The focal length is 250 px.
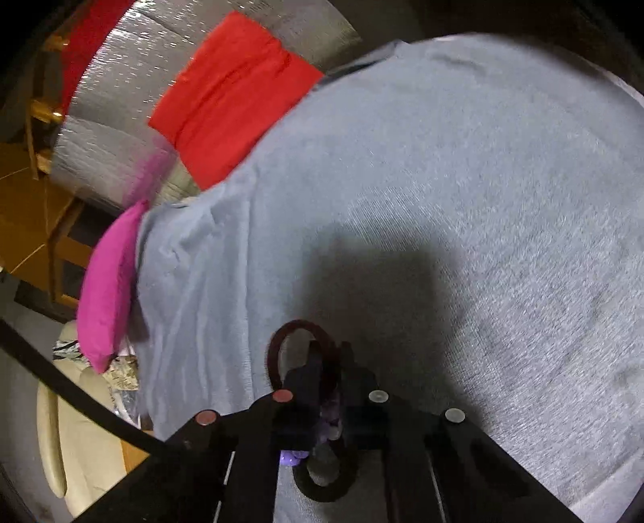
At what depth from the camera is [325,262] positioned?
0.176 meters

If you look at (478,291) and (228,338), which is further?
(228,338)

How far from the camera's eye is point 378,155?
0.179 meters

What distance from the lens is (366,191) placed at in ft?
0.571

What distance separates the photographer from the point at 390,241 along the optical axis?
148mm

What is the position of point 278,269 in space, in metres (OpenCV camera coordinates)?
(-0.040, -0.012, 0.209)

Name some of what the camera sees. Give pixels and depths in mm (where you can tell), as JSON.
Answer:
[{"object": "grey blanket", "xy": [463, 181], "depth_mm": 127}, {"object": "black hair tie", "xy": [326, 489]}, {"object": "maroon hair tie", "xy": [275, 349]}]

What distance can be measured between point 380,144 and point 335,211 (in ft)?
0.238

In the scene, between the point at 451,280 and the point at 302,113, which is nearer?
the point at 451,280

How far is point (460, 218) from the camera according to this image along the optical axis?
123 mm

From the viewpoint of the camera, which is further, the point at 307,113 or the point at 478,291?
the point at 307,113

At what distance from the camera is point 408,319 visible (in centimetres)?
12.6

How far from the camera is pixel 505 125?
0.112 meters

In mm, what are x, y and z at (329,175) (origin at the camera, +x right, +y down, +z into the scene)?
(3, -98, 209)

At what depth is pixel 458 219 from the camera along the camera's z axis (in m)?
0.123

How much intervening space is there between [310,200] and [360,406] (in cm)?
18.2

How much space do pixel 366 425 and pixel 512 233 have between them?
116 millimetres

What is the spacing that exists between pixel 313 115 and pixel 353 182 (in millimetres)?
183
